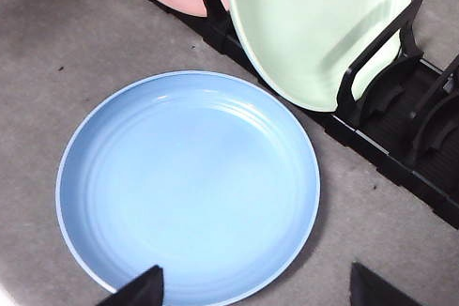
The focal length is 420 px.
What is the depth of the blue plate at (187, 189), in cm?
32.5
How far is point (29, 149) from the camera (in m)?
0.36
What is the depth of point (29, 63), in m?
0.39
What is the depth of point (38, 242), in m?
0.33
